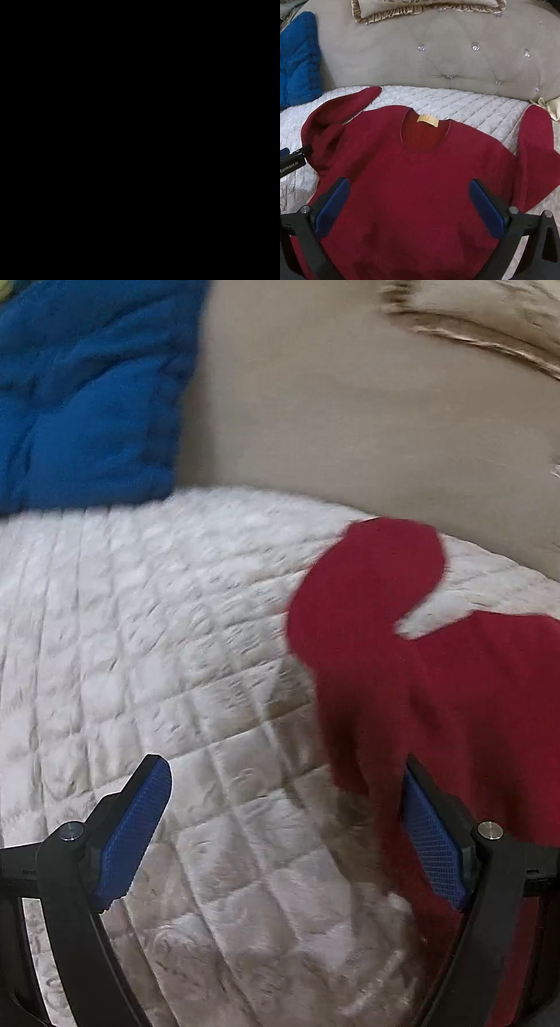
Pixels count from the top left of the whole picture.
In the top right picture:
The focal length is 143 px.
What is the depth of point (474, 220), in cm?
15.3
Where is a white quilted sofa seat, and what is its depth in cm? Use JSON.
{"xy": [461, 104], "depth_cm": 34.7}
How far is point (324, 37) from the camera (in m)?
0.41
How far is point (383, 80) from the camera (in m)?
0.47
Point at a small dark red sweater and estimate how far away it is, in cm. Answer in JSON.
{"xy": [414, 176], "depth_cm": 21.0}
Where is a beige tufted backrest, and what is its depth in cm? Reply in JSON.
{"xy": [438, 55], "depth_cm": 35.5}
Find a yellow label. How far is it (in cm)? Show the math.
Pixel: (428, 120)
Edges: (418, 117), (438, 122)
Size in pixels = √((438 - 418)² + (122 - 117)²) = 21 px
Real size ≈ 4.5 cm
Depth = focal length × real size / size in pixels = 143 × 4.5 / 21 = 30.6 cm
